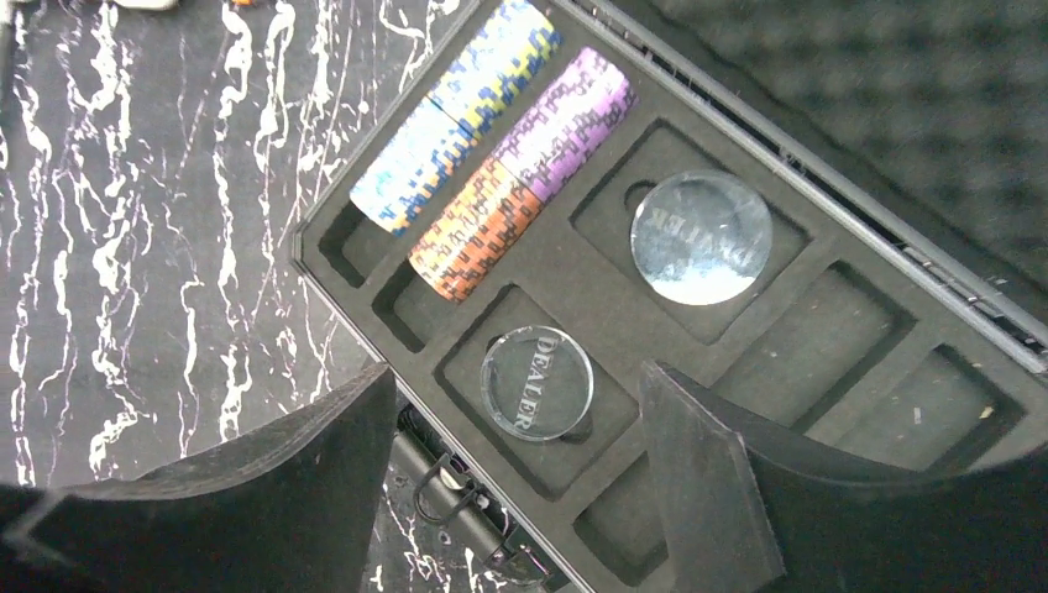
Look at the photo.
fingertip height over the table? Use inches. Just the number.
6.6
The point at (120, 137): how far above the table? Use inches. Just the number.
0.0
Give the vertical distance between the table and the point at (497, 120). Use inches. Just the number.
2.1
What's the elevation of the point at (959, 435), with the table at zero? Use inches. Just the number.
1.2
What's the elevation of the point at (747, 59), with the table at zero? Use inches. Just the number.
2.1
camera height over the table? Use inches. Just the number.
12.2
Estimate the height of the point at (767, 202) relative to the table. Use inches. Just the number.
1.9
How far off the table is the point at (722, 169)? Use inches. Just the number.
1.7
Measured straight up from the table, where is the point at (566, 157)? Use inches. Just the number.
2.5
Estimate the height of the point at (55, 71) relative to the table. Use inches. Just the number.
0.0
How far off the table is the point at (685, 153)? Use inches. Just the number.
1.6
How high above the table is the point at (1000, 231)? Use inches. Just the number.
2.2
